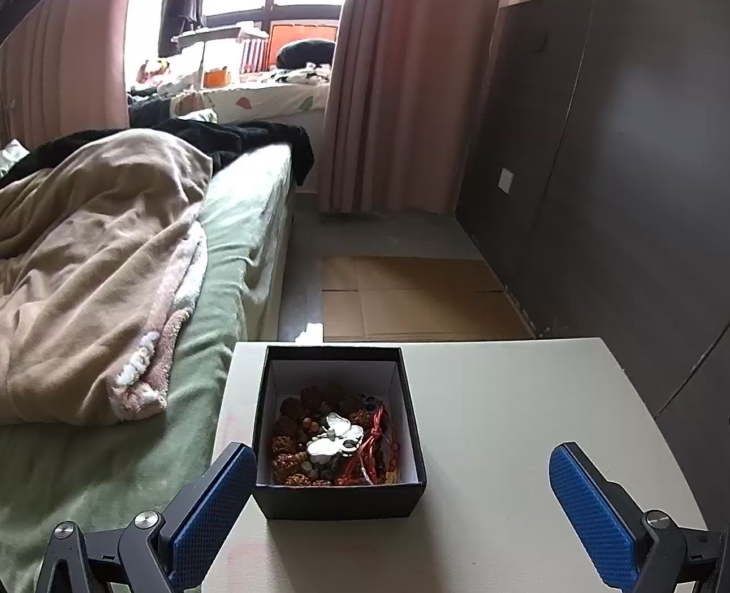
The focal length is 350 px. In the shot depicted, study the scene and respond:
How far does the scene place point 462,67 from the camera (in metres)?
1.24

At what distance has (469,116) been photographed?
1.42 metres

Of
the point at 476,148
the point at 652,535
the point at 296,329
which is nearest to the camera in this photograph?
the point at 652,535

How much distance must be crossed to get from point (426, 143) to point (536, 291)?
0.86 metres

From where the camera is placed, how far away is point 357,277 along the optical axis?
50.16 inches

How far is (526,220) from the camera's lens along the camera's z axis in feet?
3.72

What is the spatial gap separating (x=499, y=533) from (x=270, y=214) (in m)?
0.71

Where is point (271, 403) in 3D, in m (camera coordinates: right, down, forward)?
(-0.071, 0.078, 0.245)

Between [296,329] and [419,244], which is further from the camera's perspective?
[419,244]

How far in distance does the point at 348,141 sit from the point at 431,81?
18.10 inches

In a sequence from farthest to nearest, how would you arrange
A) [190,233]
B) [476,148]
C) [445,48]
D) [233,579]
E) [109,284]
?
[476,148] → [445,48] → [190,233] → [109,284] → [233,579]

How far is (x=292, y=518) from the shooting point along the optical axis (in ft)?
0.65

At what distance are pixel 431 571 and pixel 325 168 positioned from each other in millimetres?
1539

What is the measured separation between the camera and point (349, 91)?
51.02 inches

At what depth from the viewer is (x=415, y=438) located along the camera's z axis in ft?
0.68

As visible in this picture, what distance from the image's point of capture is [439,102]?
4.453 feet

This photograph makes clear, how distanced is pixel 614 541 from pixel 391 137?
161.4 cm

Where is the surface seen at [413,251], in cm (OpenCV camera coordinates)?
(20.1, -19.3, 146.1)

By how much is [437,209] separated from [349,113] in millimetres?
649

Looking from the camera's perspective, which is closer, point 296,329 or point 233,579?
point 233,579

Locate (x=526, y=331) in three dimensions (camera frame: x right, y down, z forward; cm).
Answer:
(54.5, 11.0, 108.8)

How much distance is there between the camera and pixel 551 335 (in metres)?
0.98

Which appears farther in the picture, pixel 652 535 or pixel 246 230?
pixel 246 230
